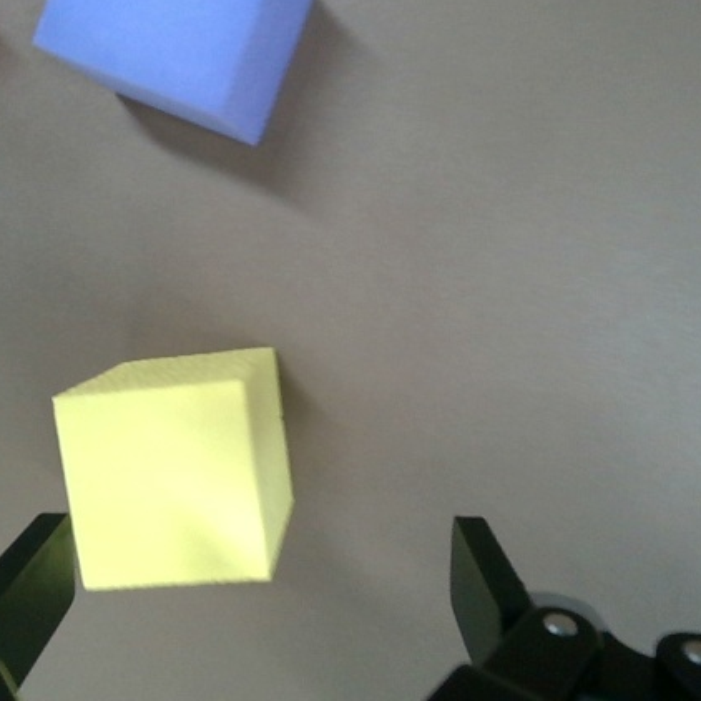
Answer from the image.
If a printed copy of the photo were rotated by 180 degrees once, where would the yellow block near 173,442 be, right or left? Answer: right
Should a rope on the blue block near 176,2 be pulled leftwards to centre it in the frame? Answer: no
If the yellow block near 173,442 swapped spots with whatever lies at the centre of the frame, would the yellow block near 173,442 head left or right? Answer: right
